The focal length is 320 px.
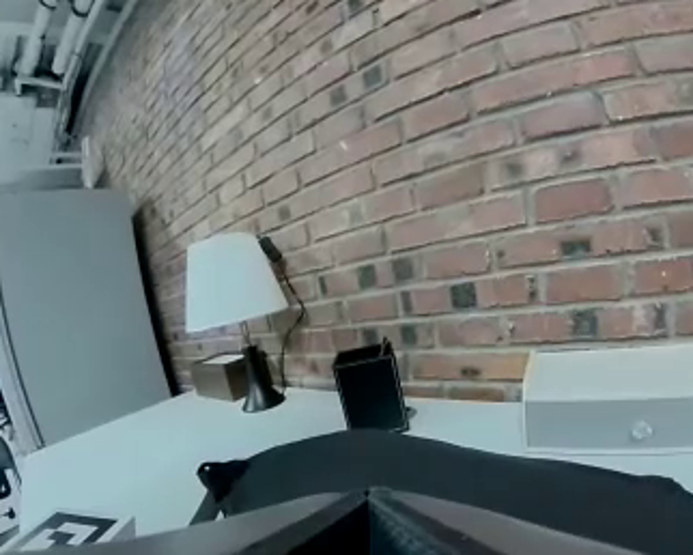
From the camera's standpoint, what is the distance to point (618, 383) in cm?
26.6

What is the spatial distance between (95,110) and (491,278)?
2.341 meters

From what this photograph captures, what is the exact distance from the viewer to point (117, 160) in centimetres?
141.4

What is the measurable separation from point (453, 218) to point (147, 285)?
51.05 inches

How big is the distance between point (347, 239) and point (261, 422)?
393mm

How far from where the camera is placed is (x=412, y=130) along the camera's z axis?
53.2 cm

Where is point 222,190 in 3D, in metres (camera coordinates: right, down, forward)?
(-0.337, -0.243, 0.873)

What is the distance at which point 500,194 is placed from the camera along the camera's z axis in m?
0.458

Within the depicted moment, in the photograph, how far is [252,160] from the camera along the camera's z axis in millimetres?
784

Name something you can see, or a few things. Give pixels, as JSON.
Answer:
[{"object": "backpack", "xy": [582, 508]}]

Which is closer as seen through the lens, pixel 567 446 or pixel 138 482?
pixel 567 446

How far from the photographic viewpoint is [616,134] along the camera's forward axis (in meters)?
0.349

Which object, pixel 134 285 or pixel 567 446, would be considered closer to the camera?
pixel 567 446

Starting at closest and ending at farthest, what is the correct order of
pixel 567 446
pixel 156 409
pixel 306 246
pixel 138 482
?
pixel 567 446 < pixel 138 482 < pixel 306 246 < pixel 156 409

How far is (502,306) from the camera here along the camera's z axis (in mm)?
469

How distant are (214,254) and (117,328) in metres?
0.739

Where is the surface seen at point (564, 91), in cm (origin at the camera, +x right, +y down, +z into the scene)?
(29.8, -27.4, 38.3)

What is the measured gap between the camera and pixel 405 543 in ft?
0.227
